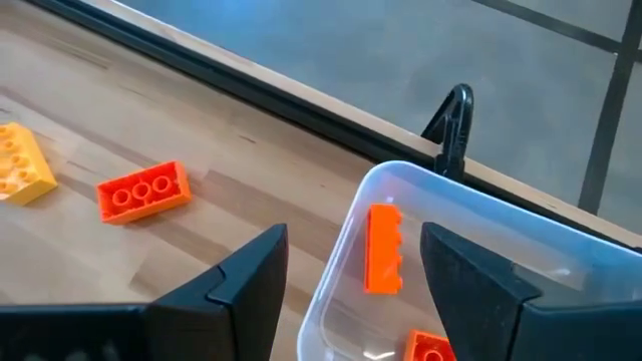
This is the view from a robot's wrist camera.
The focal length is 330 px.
To put the orange-red block @ (150,191) on the opposite side of the yellow block @ (27,181) in the camera's view, should it be moved left or right? Left
Listing the yellow block @ (27,181) and the orange-red block @ (150,191) by position from left to right, someone accidentally reversed the order. Which ended up last, the yellow block @ (27,181) or the orange-red block @ (150,191)? The yellow block
